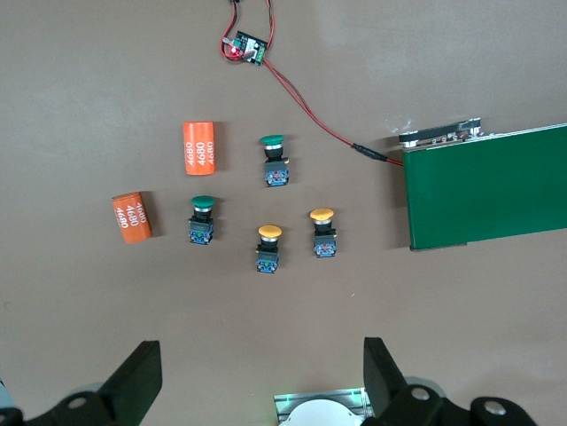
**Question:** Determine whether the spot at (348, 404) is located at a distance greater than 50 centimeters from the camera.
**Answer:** Yes

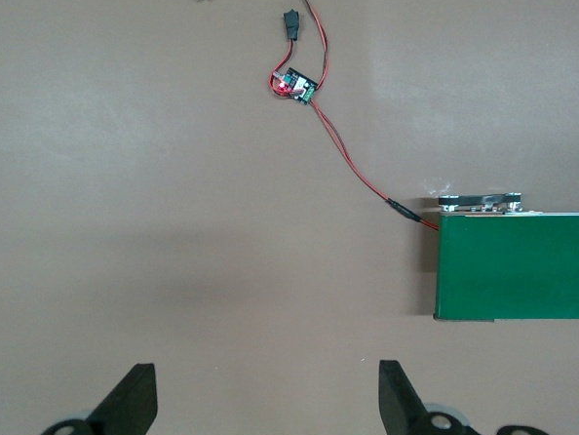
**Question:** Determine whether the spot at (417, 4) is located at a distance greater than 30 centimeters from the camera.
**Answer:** Yes

